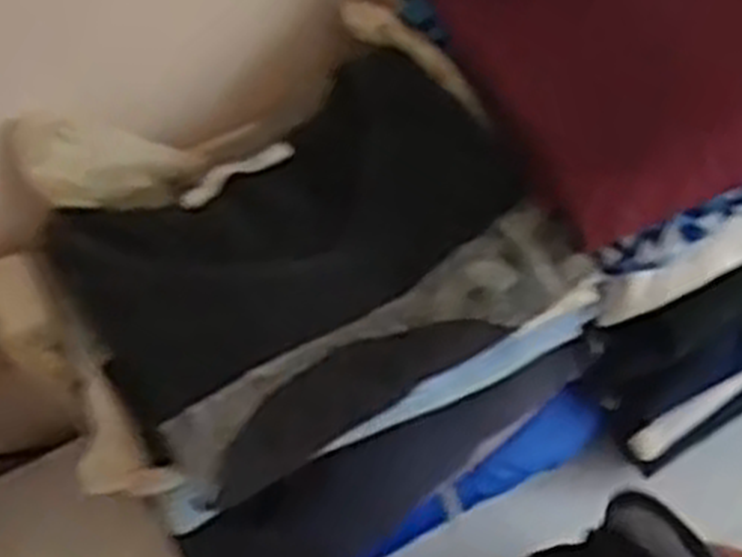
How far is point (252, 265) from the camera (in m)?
0.574
